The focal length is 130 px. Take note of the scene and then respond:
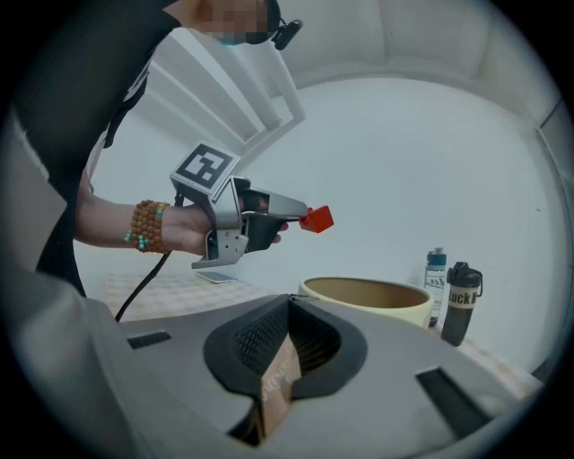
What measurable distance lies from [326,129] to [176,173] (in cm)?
89.5

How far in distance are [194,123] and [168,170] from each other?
0.375 metres

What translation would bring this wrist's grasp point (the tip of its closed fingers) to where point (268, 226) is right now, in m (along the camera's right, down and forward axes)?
(-0.023, -0.055, 0.105)

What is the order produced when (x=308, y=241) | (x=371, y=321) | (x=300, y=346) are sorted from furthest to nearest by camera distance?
1. (x=308, y=241)
2. (x=300, y=346)
3. (x=371, y=321)

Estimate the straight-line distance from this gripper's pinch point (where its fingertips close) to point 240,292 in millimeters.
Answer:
552

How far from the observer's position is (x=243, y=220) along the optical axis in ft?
0.597

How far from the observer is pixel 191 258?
0.700 m

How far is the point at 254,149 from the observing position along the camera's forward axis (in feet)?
3.113

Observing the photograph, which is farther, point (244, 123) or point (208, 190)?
point (244, 123)

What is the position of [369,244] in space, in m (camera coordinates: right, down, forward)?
(0.342, 0.071, 0.515)

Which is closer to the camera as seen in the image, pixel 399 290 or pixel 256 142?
pixel 399 290

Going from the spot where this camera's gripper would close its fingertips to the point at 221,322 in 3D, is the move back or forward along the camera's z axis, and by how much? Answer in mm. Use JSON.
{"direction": "back", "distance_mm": 47}

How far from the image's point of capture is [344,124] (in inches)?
26.64

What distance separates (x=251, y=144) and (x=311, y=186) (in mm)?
689

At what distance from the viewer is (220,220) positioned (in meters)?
0.141

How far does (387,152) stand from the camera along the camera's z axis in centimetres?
54.7

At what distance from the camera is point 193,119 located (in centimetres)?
62.3

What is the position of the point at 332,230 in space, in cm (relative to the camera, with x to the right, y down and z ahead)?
(20.1, 1.6, 59.2)

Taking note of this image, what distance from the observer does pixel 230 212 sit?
14.3 centimetres

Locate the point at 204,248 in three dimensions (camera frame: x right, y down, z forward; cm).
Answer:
(-11.0, 2.8, 16.0)

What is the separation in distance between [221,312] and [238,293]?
0.556m

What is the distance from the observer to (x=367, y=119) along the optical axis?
621 mm

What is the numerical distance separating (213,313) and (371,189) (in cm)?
68.7

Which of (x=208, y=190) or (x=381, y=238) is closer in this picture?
(x=208, y=190)

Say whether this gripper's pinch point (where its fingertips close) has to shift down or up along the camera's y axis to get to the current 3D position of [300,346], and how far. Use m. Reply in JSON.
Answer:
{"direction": "down", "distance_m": 0.038}

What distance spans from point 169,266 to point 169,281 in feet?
0.482

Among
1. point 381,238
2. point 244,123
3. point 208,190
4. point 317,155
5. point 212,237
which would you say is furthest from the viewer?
point 244,123
